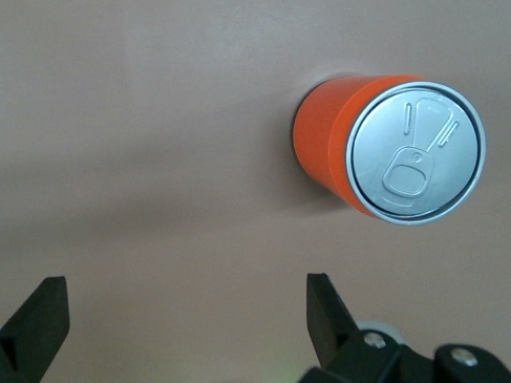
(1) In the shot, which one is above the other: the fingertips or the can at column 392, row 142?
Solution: The can at column 392, row 142 appears above the fingertips in the shot.
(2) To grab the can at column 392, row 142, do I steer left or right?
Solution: Right, as far as I can tell.
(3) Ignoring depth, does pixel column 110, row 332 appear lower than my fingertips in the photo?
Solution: Yes.
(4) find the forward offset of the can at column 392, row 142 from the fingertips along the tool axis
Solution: Something like 0.290 m.
